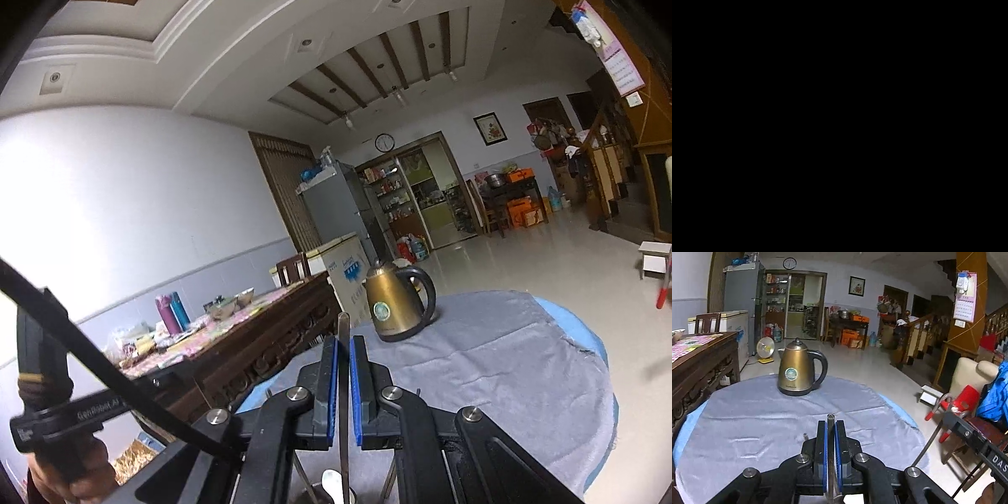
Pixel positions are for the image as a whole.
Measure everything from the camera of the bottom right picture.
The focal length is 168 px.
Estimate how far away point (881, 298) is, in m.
4.58
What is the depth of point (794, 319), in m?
4.82
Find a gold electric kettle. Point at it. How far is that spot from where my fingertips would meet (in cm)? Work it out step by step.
Where the fingertips would meet: at (827, 425), depth ~ 13.1 cm
Gold electric kettle: at (798, 369), depth ~ 67.0 cm
Forward = object depth - fingertip depth = 67.0 - 13.1 = 53.9 cm
Right of the fingertips ~ -11.8 cm
Down from the fingertips ~ -8.6 cm
Total distance = sqrt(forward**2 + right**2 + down**2) = sqrt(53.9**2 + (-11.8)**2 + (-8.6)**2) = 55.8 cm
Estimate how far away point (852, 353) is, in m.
3.81
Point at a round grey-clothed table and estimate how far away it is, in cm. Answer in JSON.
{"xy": [763, 418], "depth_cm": 53.8}
